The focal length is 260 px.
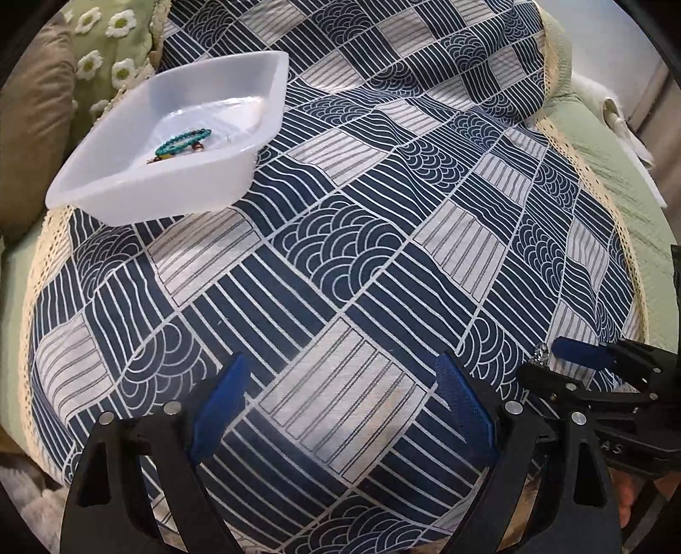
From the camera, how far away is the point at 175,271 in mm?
156

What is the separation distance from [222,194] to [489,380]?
22.8cm

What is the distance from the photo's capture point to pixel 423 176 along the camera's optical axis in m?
0.23

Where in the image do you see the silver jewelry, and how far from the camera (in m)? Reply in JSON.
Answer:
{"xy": [541, 354], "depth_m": 0.160}

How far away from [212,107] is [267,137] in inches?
9.88

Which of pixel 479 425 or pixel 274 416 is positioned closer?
pixel 479 425

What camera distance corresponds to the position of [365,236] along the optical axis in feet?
0.61

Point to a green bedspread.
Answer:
(630, 179)

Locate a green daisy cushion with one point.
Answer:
(107, 56)

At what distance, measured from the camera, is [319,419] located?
13.1 centimetres

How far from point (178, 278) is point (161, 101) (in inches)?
11.84

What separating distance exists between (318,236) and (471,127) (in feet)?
1.03

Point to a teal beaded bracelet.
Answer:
[183, 141]

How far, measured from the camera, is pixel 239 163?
0.467 feet

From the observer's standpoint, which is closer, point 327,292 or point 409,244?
point 327,292

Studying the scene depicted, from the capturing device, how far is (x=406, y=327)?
15.9cm

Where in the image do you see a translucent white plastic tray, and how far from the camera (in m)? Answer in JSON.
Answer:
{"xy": [238, 171], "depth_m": 0.152}

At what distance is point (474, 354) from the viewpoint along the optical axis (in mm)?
156

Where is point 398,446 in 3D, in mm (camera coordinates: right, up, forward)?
(34, -93, 128)

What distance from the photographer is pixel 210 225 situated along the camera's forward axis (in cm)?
17.5

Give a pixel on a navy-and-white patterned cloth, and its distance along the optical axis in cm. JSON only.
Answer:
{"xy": [362, 256], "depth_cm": 17.8}

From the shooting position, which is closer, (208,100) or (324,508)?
(324,508)

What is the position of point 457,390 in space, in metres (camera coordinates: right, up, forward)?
(0.046, -0.041, 0.088)
